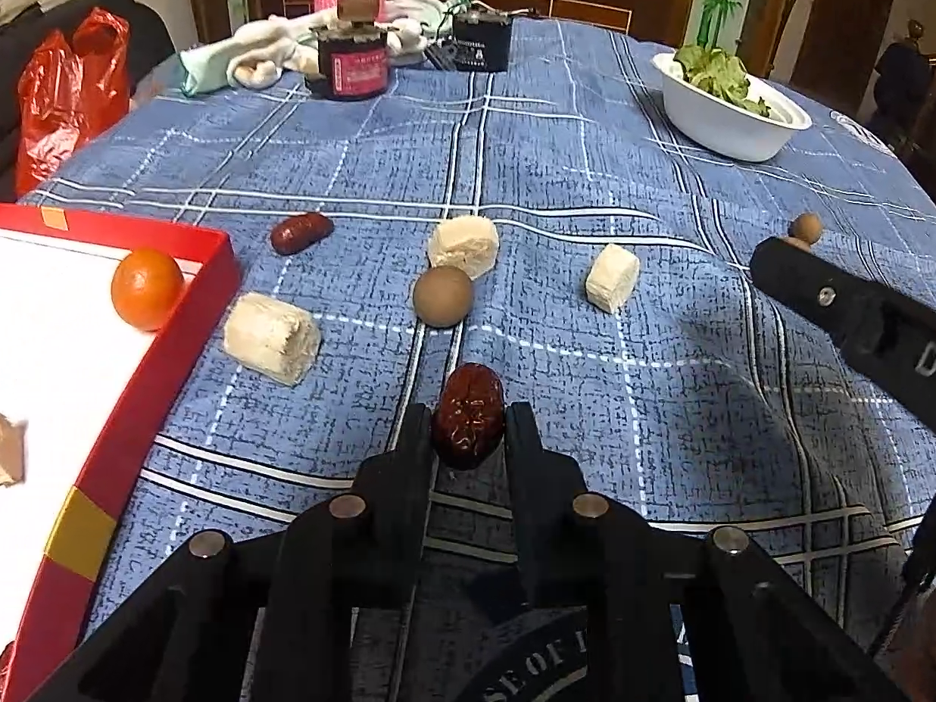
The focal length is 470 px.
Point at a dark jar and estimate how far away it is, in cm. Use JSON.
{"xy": [354, 63], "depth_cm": 32.4}
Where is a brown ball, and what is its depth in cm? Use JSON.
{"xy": [442, 294], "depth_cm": 17.5}
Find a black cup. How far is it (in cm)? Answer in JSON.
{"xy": [482, 41], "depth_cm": 38.4}
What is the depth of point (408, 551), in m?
0.07
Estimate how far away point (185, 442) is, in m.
0.14
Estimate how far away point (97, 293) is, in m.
0.18
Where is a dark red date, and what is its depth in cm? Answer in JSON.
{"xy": [467, 413], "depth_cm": 11.7}
